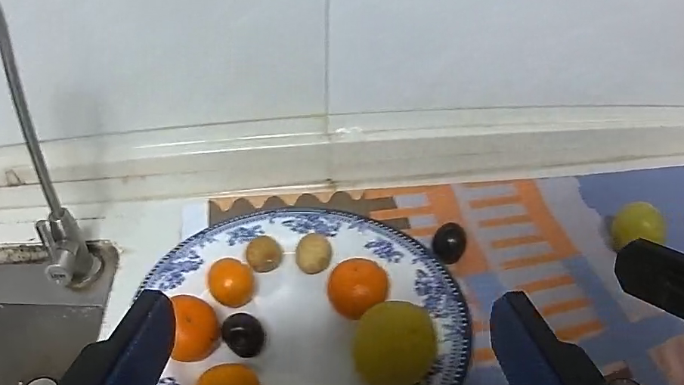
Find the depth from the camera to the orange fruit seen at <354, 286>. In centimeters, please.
27.8 centimeters
